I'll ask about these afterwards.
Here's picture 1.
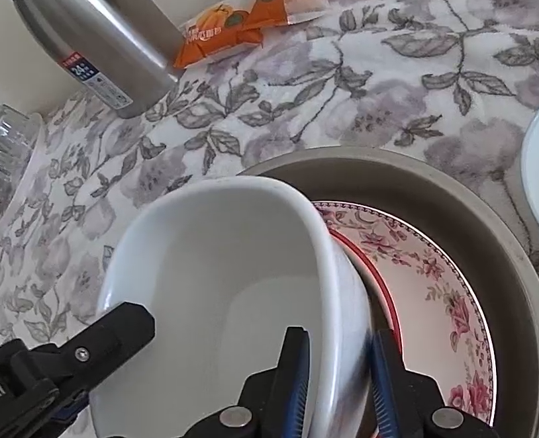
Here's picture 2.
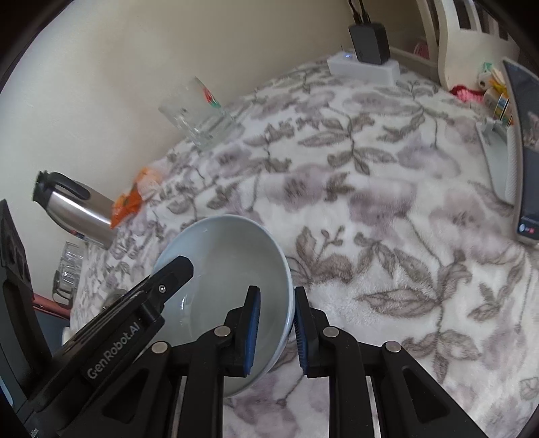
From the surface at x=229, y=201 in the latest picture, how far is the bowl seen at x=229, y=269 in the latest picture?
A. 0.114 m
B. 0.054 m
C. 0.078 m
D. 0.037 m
A
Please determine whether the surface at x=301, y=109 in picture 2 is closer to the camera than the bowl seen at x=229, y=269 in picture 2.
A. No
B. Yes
A
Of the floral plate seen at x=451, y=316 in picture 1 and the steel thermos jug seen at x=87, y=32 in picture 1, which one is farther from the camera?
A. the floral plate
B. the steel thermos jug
B
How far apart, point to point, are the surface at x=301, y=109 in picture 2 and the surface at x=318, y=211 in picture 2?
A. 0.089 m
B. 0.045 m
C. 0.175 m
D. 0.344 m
C
